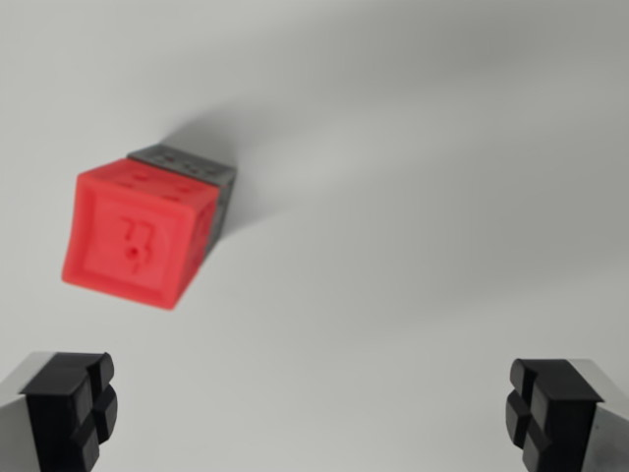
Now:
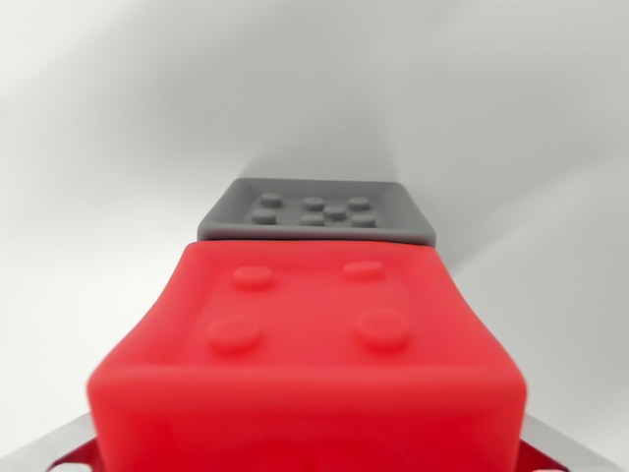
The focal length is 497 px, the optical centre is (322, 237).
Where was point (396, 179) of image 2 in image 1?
[237, 166]
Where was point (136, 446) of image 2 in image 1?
[86, 200]
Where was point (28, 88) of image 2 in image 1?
[69, 73]
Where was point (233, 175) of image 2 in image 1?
[157, 141]
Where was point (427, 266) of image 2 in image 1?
[204, 188]
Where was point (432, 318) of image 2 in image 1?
[190, 196]
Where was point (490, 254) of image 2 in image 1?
[274, 215]
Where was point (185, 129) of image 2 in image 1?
[139, 113]
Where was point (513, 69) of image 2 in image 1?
[297, 131]
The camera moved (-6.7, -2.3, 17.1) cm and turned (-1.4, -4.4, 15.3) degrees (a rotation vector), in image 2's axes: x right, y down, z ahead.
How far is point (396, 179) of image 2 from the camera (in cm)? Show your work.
Match in image 1: (237, 166)
Lens distortion: small
With the camera's turn undone = (237, 166) rotated by (1.4, 4.4, -15.3) degrees = (258, 174)
Shift in x = 258 - 396 = -138 px
Pixels from centre = 258 - 322 = -64 px
Depth = (focal length * move right - pixels from centre * move ahead) / shift = (497 * (-6.7) - (-64) * 17.1) / (-138) = (-3329.9 - (-1094.4)) / (-138) = -2235.5 / (-138) = 16.2 cm
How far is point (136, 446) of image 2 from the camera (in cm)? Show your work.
Match in image 1: (86, 200)
Lens distortion: small
With the camera's turn undone = (86, 200) rotated by (1.4, 4.4, -15.3) degrees = (128, 246)
Shift in y = 246 - 446 = -200 px
Pixels from centre = 246 - 237 = 9 px
Depth = (focal length * move down - pixels from centre * move ahead) / shift = (497 * (-2.3) - 9 * 17.1) / (-200) = (-1143.1 - 153.9) / (-200) = -1297 / (-200) = 6.5 cm
